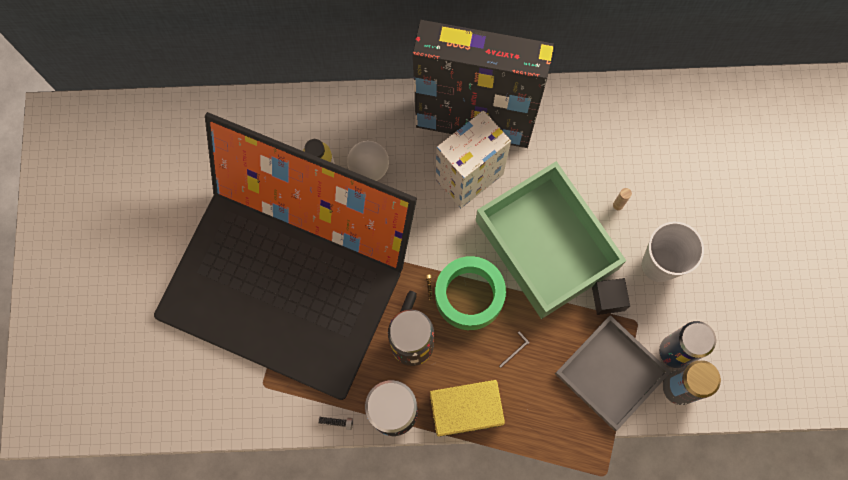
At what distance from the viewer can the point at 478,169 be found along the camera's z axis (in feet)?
4.699

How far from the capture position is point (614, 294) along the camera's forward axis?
58.55 inches

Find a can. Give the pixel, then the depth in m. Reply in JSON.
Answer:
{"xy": [391, 408], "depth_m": 1.383}

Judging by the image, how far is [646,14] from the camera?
5.176 ft

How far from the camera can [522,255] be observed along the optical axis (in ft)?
5.074

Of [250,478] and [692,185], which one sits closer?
[692,185]

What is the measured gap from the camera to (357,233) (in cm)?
148.8

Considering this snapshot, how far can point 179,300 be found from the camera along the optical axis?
5.001 ft

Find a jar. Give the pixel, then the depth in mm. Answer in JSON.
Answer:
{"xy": [411, 337], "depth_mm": 1376}

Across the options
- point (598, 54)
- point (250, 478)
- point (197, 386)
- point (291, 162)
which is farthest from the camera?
point (250, 478)

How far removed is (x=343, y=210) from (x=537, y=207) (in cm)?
32.5

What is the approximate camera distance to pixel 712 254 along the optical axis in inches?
60.94

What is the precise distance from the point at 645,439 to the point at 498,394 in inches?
38.29

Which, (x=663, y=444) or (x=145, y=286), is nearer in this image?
(x=145, y=286)

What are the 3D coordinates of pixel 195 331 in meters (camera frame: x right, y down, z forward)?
(-0.357, 0.143, 1.512)

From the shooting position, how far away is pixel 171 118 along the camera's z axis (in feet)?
5.293

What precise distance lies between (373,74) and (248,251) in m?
0.435

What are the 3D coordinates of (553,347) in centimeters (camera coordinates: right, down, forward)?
(20.2, 16.8, 151.3)

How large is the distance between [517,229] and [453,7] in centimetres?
36.6
